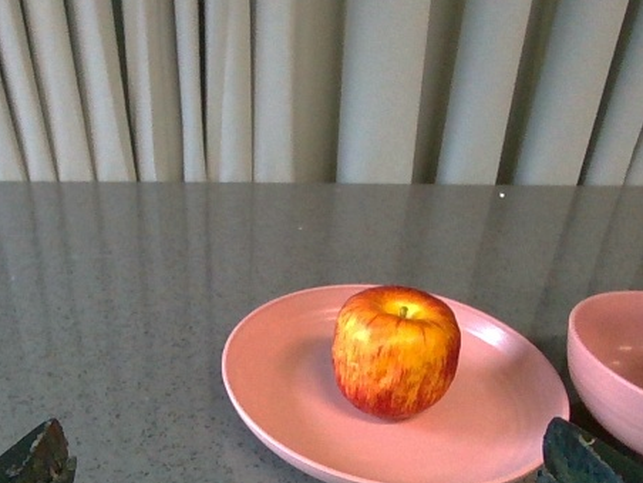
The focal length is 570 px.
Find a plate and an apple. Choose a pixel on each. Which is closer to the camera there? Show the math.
Plate: pixel (288, 398), depth ≈ 33.9 cm
Apple: pixel (397, 352), depth ≈ 28.9 cm
Depths: 28.9 < 33.9
Closer: apple
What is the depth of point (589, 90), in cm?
65.4
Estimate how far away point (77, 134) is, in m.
0.69
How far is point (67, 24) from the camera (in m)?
0.62
